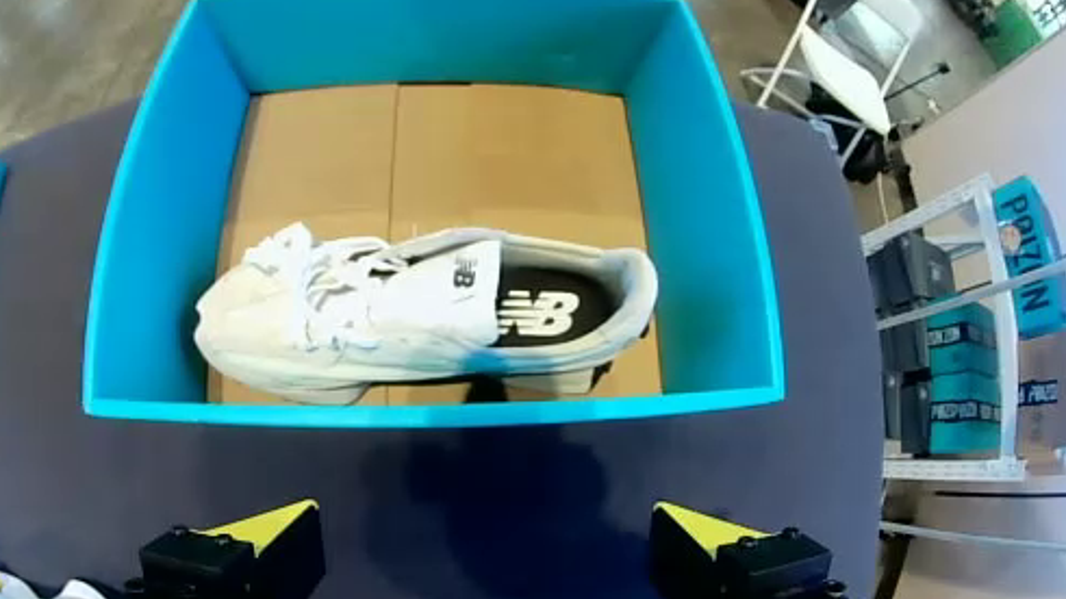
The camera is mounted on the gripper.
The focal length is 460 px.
[request] With pixel columns counted from the left edge, is the shoe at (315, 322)'s column minus the centre column negative or positive?
[reply] negative
[request] A curtain drawn sideways across the camera's view hides the insole sooner than the shoe. Was it drawn from the left or right?
[reply] right
